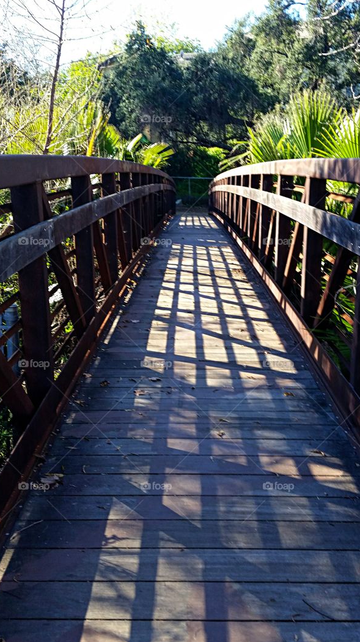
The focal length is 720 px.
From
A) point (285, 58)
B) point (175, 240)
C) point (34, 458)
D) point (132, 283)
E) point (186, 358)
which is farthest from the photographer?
point (285, 58)

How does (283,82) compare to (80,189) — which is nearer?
(80,189)

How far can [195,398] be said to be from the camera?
4.17 meters

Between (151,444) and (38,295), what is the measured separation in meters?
0.91

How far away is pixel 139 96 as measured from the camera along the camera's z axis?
2980 centimetres

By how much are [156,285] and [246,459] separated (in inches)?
179

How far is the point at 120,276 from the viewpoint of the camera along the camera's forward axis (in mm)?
6950

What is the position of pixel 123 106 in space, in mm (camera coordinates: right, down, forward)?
(-2398, -9031, 30544)

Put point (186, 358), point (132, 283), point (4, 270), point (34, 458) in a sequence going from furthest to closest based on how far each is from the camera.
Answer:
point (132, 283) → point (186, 358) → point (34, 458) → point (4, 270)

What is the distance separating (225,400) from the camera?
415cm

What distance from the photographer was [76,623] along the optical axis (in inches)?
88.5

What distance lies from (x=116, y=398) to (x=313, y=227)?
1.59 meters

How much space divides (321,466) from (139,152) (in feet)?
46.5

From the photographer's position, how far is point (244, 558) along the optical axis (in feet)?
8.46

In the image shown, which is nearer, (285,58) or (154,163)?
(154,163)

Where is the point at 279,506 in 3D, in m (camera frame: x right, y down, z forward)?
(0.41, 0.76, 2.94)

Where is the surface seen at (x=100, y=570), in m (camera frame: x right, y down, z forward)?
(-0.28, 0.87, 2.52)

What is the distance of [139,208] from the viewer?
31.9 ft

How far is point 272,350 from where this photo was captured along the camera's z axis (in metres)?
5.12

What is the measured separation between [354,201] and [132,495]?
1843 millimetres

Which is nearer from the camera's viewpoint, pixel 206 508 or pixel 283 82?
pixel 206 508

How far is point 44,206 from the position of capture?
3432mm

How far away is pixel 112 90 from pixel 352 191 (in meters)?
27.6
